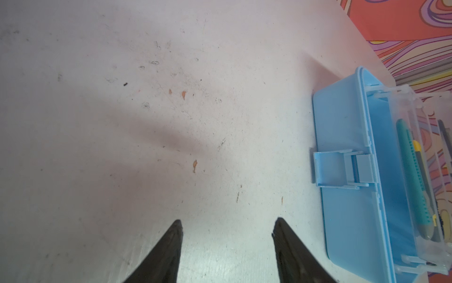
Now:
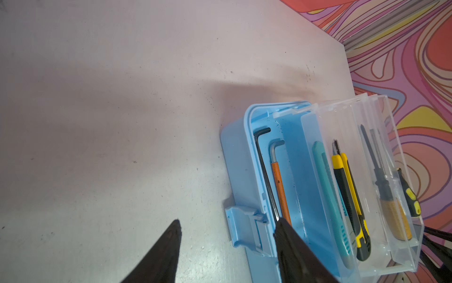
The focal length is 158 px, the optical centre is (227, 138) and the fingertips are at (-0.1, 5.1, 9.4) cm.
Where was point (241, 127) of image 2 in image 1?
[351, 80]
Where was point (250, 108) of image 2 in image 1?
[360, 67]
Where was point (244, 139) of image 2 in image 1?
[353, 89]
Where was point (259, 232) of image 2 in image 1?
[357, 164]
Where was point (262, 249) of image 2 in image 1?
[357, 181]
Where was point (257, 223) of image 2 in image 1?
[356, 157]
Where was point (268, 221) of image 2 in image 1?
[371, 153]
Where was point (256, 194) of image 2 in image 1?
[354, 136]
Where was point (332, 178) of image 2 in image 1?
[414, 152]
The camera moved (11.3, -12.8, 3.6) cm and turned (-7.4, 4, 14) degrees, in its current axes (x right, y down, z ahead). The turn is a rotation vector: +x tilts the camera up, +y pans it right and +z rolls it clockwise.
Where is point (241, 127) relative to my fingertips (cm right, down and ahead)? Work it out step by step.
Match in image 1: (351, 80)
Lens distortion: small
With the camera's turn undone = (351, 80) rotated by (7.4, -4, -14) degrees = (322, 31)
Parallax in y = 31 − 127 = -96 px
Pixels from centre = 31 − 138 = -107 px
Depth = (focal length × move down − pixels from centre × move ahead) / parallax = (158 × (-12.8) − (-107) × 3.6) / (-96) = (-2022.4 − (-385.2)) / (-96) = -1637.2 / (-96) = 17.1 cm
Right of the camera = (x − centre x) × depth / focal length = (241 − 227) × 17.1 / 158 = 1.5 cm
Down from the camera = (y − centre y) × depth / focal length = (127 − 138) × 17.1 / 158 = -1.2 cm
From the fingertips = (right, down, depth) − fingertips = (1.5, -1.2, 17.1) − (-0.1, 5.1, 9.4) = (1.6, -6.3, 7.7) cm
Between the fingers? no
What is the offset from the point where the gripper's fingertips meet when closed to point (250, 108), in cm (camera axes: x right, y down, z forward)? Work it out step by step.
Match in image 1: (360, 67)
Lens distortion: small
With the camera's turn undone = (360, 67) rotated by (7.4, -4, -14) degrees = (328, 15)
Parallax in y = 15 − 108 = -93 px
Pixels from centre = 15 − 138 = -123 px
Depth = (focal length × move down − pixels from centre × move ahead) / parallax = (158 × (-12.8) − (-123) × 3.6) / (-93) = (-2022.4 − (-442.8)) / (-93) = -1579.6 / (-93) = 17.0 cm
Right of the camera = (x − centre x) × depth / focal length = (250 − 227) × 17.0 / 158 = 2.5 cm
Down from the camera = (y − centre y) × depth / focal length = (108 − 138) × 17.0 / 158 = -3.2 cm
From the fingertips = (right, down, depth) − fingertips = (2.5, -3.2, 17.0) − (-0.1, 5.1, 9.4) = (2.6, -8.3, 7.6) cm
Between the fingers? no
